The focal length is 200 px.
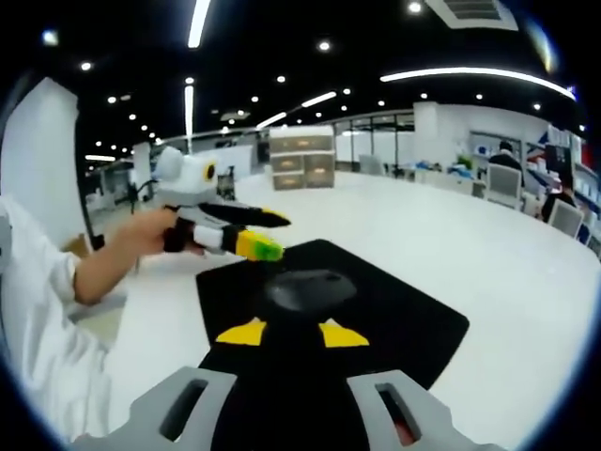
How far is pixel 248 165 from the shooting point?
4.246ft

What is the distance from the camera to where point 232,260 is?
0.276 m

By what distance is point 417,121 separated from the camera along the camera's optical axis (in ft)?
12.861

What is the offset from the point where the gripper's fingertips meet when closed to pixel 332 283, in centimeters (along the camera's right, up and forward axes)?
(2.1, 1.1, 4.2)

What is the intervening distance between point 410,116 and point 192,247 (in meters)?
6.169

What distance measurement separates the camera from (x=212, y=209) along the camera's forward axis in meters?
0.263

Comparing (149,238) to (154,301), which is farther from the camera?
(149,238)

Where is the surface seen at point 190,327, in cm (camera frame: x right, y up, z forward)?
(-10.1, -9.1, 15.6)

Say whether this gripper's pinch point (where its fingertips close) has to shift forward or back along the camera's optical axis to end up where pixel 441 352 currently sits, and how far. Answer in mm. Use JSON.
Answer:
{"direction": "back", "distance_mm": 22}

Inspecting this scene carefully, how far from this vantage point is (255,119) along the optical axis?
18.635ft

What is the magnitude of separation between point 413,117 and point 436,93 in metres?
1.151

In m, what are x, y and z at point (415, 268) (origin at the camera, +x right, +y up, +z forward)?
(0.155, -0.046, 0.223)

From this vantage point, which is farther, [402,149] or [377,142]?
[377,142]

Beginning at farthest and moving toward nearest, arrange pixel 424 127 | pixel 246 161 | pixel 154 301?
pixel 424 127
pixel 246 161
pixel 154 301

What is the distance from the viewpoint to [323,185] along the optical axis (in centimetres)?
72.1

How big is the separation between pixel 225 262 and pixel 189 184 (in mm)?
121

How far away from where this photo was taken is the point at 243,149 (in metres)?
1.238

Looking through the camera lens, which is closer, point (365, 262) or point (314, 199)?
point (365, 262)

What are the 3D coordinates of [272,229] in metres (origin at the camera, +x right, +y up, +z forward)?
(-0.045, 0.006, 0.380)

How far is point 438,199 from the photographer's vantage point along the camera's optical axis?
0.561 m

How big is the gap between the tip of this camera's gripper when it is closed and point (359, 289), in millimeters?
91

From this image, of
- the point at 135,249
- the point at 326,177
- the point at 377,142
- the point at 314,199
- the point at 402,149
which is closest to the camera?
the point at 135,249

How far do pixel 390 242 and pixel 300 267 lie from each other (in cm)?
15.7

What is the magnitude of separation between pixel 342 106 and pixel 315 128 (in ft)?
19.456

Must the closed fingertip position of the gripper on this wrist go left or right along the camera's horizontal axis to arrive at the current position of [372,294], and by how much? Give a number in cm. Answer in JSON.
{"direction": "right", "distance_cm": 6.8}

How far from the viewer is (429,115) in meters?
3.570

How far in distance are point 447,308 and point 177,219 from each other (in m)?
0.312
